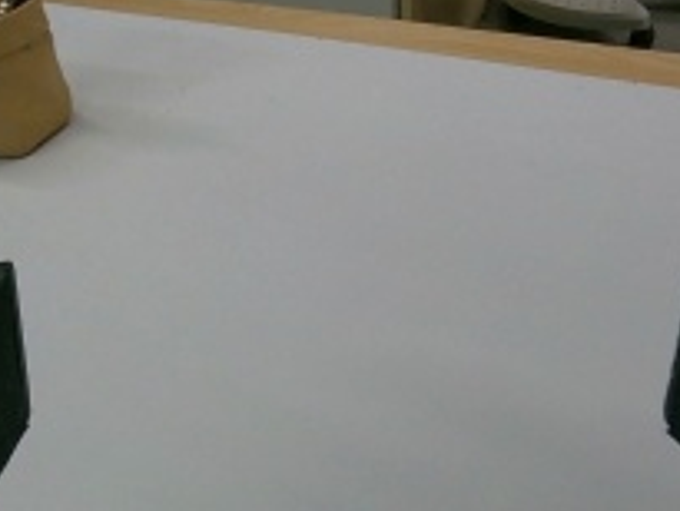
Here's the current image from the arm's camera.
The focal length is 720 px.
Q1. I need the actual distance from pixel (369, 121) to pixel (565, 306), not the on-screen one. Reply in plain English.
A1. A straight line from pixel (369, 121) to pixel (565, 306) would be 16.8 cm long.

Q2. From this vantage point, how far off is pixel (675, 8)? Reply in plain English.
A2. Judging by eye, pixel (675, 8) is 205.4 cm from the camera.

Q3. Depth reading at pixel (154, 350)? Reply in plain English.
A3. Along the camera's viewing axis, pixel (154, 350) is 27.1 cm out.

Q4. Which is farther from the spot the photo was taken from, pixel (449, 167) or pixel (28, 446)? Reply in plain English.
A4. Between pixel (28, 446) and pixel (449, 167), the one that lies farther from the camera is pixel (449, 167).

Q5. Tell me which of pixel (369, 121) and pixel (267, 486) sits nearer to the lens. Reply in plain English.
A5. Between pixel (369, 121) and pixel (267, 486), the one closer to the camera is pixel (267, 486).

Q6. At what distance from the camera does pixel (565, 306) appear? Reply in plain English.
A6. The camera is separated from pixel (565, 306) by 28.2 cm.

Q7. Give an estimate of the distance between pixel (154, 350) and pixel (675, 8). Reply in plain English.
A7. The estimated distance from pixel (675, 8) to pixel (154, 350) is 216.4 cm.

